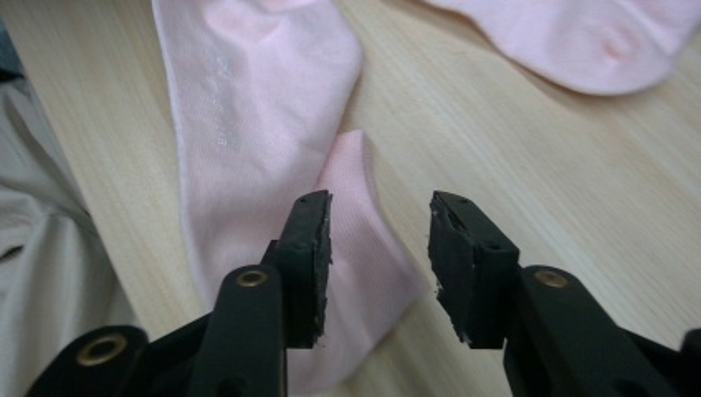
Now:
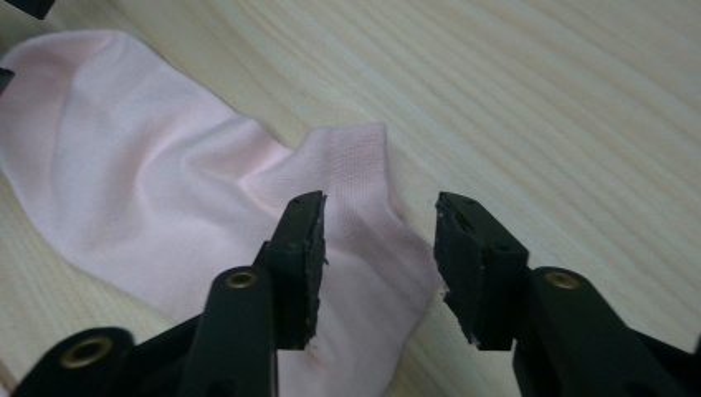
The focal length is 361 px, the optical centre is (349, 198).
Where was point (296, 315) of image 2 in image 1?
on the gripper
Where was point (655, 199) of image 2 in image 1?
out of view
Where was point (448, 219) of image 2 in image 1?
on the gripper
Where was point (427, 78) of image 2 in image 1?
out of view
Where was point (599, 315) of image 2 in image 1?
on the gripper
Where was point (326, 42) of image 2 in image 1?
out of view
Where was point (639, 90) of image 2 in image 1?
out of view
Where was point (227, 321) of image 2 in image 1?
on the gripper
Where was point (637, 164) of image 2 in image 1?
out of view
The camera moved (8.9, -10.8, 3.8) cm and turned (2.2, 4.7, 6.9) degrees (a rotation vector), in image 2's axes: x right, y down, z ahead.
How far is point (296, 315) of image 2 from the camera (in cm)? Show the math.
Same point in image 1: it moves with the camera, so can't triangulate
Depth by eye: about 7.2 cm
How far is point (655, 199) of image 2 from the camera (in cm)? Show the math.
Same point in image 1: out of view, so can't triangulate
Depth by eye: about 13.1 cm
